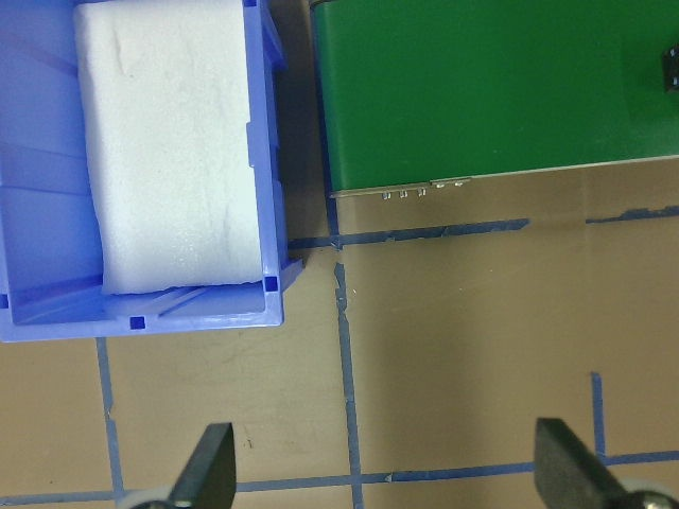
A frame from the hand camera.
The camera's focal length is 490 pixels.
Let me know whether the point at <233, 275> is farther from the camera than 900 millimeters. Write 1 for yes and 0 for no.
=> 0
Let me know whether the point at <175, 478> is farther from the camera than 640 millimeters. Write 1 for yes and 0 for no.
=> 0
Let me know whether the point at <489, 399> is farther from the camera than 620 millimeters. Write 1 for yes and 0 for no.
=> 0
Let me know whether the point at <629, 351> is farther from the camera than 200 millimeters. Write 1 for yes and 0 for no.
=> 1
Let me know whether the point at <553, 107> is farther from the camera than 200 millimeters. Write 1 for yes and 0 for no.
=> 1
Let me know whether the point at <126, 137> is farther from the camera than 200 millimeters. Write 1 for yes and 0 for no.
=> 1
